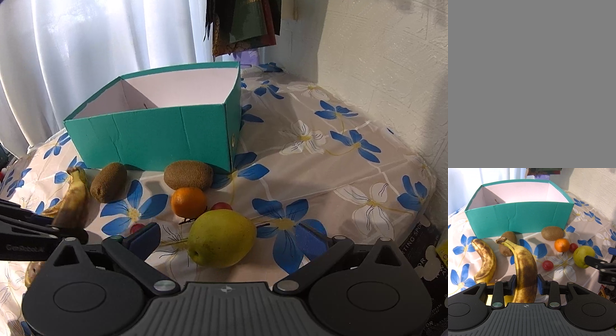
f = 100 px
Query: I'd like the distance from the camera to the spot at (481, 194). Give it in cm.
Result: 29.1
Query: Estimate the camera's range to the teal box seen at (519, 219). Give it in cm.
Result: 24.0
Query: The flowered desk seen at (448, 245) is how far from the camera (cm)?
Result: 24.5
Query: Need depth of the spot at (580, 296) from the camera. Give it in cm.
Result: 6.6
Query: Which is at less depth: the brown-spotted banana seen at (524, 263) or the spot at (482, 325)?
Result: spot at (482, 325)
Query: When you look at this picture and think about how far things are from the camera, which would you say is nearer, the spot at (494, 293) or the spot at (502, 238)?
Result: spot at (494, 293)
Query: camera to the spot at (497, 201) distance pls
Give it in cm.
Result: 36.8
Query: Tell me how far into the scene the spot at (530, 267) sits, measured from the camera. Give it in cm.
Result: 13.7
